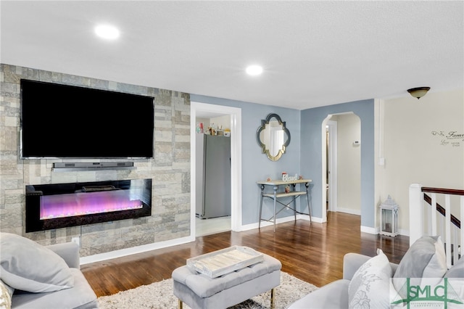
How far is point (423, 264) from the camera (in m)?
1.427
